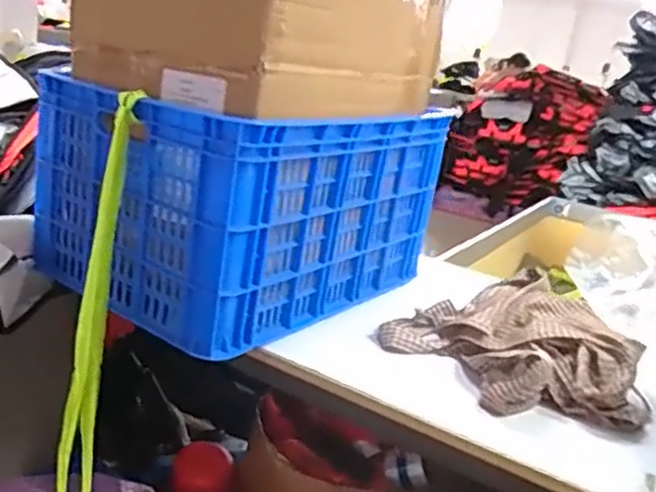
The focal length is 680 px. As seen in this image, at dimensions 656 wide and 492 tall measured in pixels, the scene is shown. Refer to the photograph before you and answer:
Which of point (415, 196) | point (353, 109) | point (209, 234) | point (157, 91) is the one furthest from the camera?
point (415, 196)

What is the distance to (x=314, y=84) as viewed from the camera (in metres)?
0.896

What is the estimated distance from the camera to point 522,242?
208.7 cm

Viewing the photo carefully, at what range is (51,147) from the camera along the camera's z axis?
0.953 m

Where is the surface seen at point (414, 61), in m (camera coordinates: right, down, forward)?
(0.136, -0.295, 1.112)

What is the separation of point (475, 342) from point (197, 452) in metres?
0.497

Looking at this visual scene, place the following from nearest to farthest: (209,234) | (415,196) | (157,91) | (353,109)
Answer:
(209,234) → (157,91) → (353,109) → (415,196)

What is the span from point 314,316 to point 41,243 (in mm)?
422

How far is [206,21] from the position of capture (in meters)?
1.048

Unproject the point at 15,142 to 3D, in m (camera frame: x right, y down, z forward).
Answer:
(-0.524, -0.175, 1.089)

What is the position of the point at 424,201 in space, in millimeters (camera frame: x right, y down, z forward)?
(163, -77, 1197)

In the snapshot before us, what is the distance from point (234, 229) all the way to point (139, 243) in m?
0.156

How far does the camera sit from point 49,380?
985mm

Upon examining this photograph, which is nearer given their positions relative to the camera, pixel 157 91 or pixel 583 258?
pixel 583 258

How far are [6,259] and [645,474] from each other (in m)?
0.825

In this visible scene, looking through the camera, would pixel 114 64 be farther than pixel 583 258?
Yes

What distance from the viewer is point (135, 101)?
81.4 centimetres

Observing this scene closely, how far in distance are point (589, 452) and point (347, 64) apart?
0.574m

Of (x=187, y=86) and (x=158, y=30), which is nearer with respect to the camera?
(x=187, y=86)

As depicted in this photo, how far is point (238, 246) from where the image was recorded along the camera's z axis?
812 millimetres

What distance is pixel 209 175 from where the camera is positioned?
786 millimetres

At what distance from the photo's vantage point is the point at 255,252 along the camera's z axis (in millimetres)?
839

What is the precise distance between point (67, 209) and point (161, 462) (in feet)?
1.667
